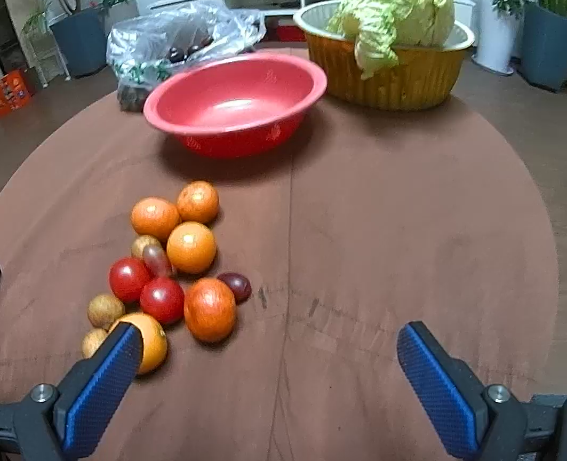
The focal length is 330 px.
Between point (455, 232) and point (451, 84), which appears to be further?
point (451, 84)

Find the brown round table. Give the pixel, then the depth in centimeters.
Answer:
(402, 237), 24.4 centimeters

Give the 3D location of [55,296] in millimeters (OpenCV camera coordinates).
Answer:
(-194, 56, 227)

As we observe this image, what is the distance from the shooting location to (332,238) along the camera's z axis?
0.25 m

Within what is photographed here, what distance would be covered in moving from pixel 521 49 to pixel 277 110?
222.3 centimetres

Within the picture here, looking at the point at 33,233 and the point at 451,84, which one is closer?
the point at 33,233

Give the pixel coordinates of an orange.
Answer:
(149, 341)

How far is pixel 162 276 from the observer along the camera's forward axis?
8.44 inches

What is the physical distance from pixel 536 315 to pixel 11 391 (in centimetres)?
40.8

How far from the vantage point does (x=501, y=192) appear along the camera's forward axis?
0.27m

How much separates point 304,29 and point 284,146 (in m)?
0.16

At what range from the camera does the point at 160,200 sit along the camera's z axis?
0.24m

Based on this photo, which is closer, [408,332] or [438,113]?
[408,332]

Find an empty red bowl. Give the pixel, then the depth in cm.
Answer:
(237, 104), 39.3 cm

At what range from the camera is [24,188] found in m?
0.34

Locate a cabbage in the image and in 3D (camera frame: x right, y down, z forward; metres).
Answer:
(402, 10), at (0.116, -0.210, 0.248)

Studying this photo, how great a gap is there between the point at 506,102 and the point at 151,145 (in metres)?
1.76

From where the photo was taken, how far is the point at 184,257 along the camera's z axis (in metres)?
0.22

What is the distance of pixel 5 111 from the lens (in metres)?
1.93

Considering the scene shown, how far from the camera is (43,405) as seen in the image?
0.06m

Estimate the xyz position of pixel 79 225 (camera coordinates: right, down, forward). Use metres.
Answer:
(-0.202, -0.006, 0.281)

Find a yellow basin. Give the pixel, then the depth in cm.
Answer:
(391, 77), 33.3 cm
